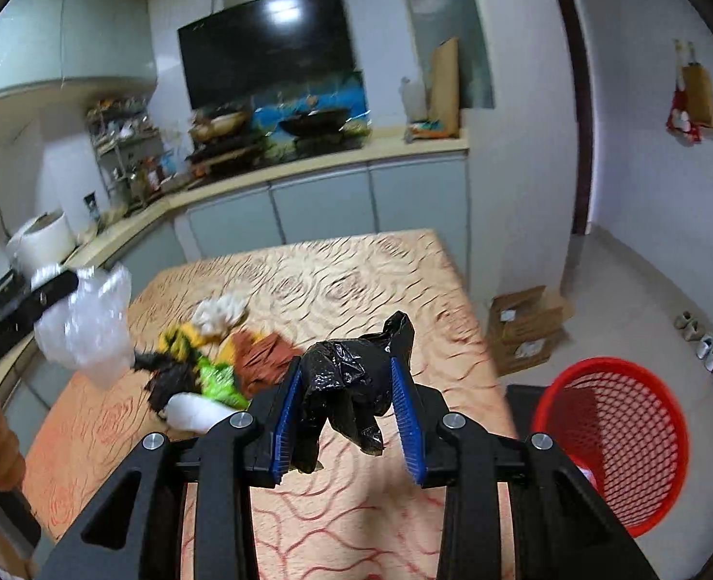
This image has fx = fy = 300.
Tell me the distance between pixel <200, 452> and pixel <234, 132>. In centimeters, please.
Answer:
I'd say 134.4 cm.
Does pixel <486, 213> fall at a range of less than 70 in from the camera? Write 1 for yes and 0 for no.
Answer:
1
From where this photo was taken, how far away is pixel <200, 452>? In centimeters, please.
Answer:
The depth is 6.5 cm.
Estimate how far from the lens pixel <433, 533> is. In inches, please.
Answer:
Maybe 6.0 in.
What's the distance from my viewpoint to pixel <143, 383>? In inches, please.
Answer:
It's roughly 12.5 in from the lens.
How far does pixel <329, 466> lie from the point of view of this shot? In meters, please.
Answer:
Around 0.216 m.
